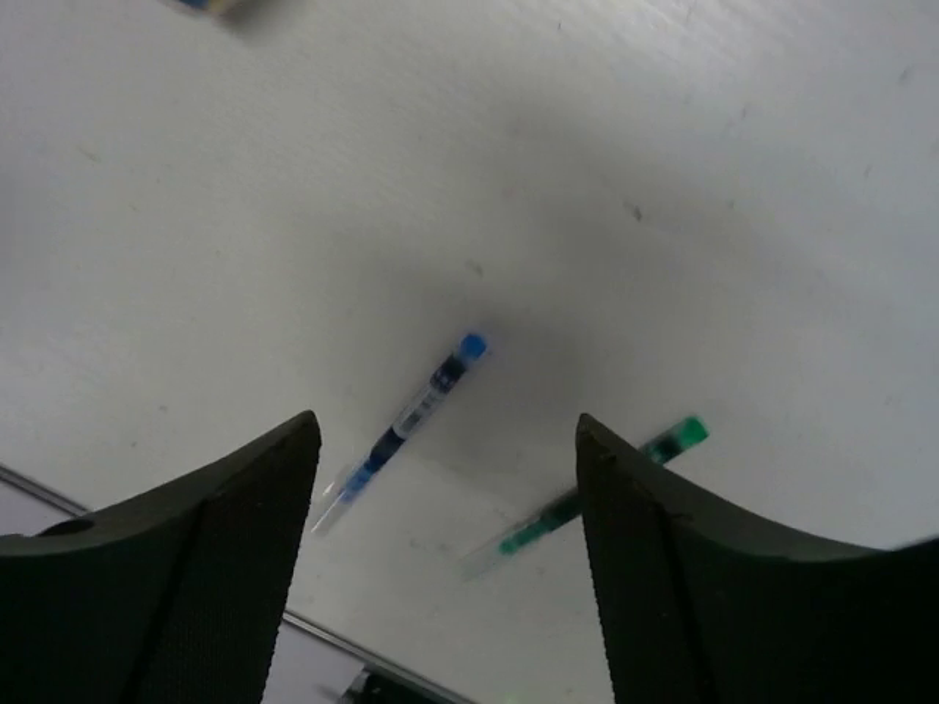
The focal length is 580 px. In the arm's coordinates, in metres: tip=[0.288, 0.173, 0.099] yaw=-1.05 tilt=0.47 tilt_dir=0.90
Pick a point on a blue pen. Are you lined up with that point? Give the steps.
Blue pen: pixel (354, 480)
Spot straight below the gripper: (495, 306)
Gap right in the picture ≈ -0.066 m
Gap up in the picture ≈ -0.093 m
Picture right, in the arm's axes = (cos(yaw), sin(yaw)) = (cos(-1.05), sin(-1.05)) = (0.498, -0.867)
Picture up, in the arm's axes = (-sin(yaw), cos(yaw)) = (0.867, 0.498)
Move = gap right × picture right + gap up × picture up = -0.066 × (0.498, -0.867) + (-0.093) × (0.867, 0.498) = (-0.113, 0.011) m
Goal = tip + move = (0.288, 0.173) + (-0.113, 0.011) = (0.175, 0.184) m
Distance to move = √((-0.113)² + 0.011²) = 0.114 m
Lined up (within 0.02 m)? 0.114 ≥ 0.02, so no
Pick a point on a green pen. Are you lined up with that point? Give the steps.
Green pen: pixel (685, 433)
Spot straight below the gripper: (495, 306)
Gap right in the picture ≈ 0.079 m
Gap up in the picture ≈ -0.048 m
Picture right, in the arm's axes = (cos(yaw), sin(yaw)) = (cos(-1.05), sin(-1.05)) = (0.498, -0.867)
Picture up, in the arm's axes = (-sin(yaw), cos(yaw)) = (0.867, 0.498)
Move = gap right × picture right + gap up × picture up = 0.079 × (0.498, -0.867) + (-0.048) × (0.867, 0.498) = (-0.002, -0.092) m
Goal = tip + move = (0.288, 0.173) + (-0.002, -0.092) = (0.286, 0.081) m
Distance to move = √((-0.002)² + (-0.092)²) = 0.092 m
Lined up (within 0.02 m)? 0.092 ≥ 0.02, so no
